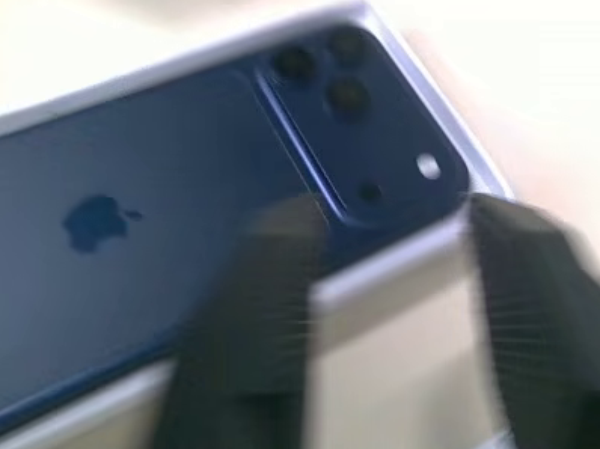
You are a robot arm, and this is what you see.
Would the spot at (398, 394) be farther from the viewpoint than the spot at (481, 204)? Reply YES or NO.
YES
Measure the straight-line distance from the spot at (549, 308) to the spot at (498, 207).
About 0.027 metres
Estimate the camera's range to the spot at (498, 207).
About 0.091 metres
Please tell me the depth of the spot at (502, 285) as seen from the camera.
About 0.080 metres
